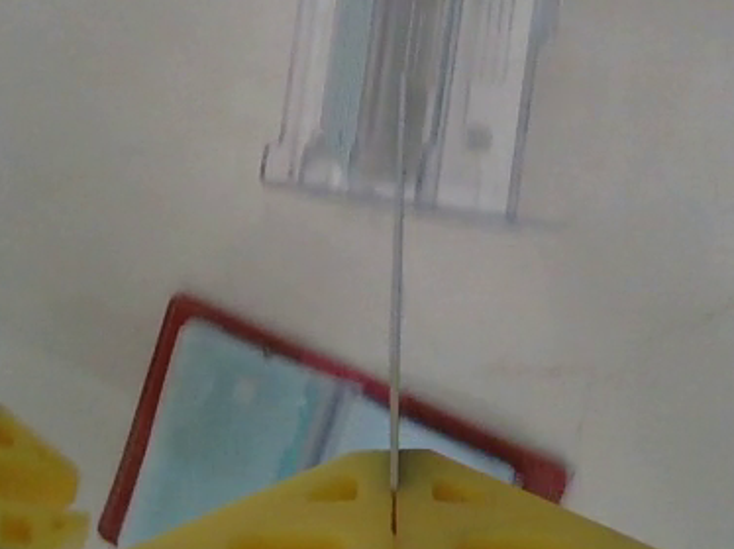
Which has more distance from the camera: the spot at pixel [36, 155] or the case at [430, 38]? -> The spot at pixel [36, 155] is the more distant one.
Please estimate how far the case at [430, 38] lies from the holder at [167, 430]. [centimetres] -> About 17.2 centimetres, straight-line.
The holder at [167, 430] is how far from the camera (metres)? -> Looks like 0.293 metres.
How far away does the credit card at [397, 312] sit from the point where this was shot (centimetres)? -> Approximately 27.1 centimetres.
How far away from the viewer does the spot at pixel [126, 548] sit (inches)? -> The depth is 12.1 inches.
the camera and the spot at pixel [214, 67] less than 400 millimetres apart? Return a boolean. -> True
